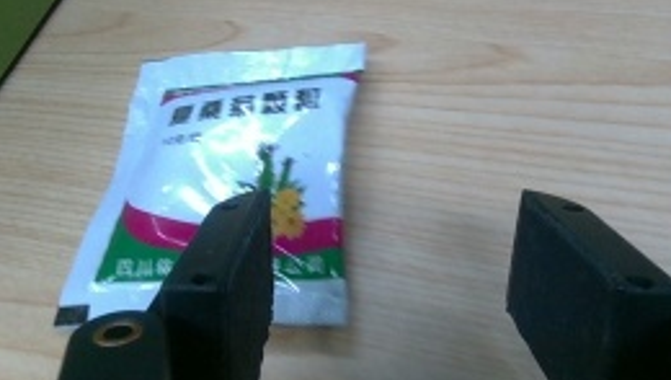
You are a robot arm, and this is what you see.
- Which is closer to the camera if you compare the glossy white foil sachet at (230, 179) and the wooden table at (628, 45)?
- The glossy white foil sachet.
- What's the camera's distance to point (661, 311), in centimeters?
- Approximately 6.6cm.
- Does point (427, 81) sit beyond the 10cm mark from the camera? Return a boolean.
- True
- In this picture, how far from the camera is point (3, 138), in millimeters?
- Approximately 170mm.
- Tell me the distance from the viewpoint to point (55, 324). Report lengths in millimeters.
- Approximately 125mm.
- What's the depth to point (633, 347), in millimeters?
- Approximately 68mm.
